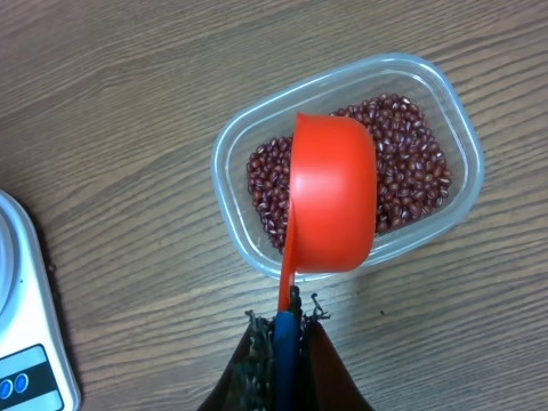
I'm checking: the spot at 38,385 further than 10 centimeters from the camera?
yes

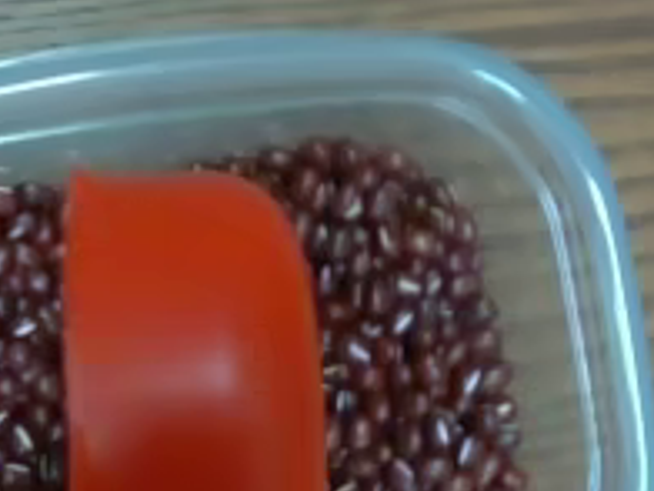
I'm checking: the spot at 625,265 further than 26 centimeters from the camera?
no

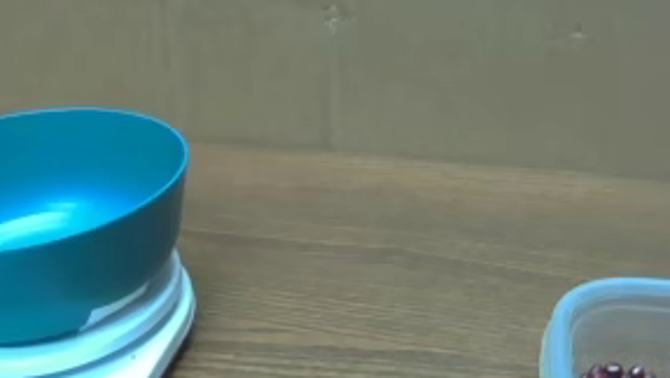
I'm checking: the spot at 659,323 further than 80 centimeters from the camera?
no

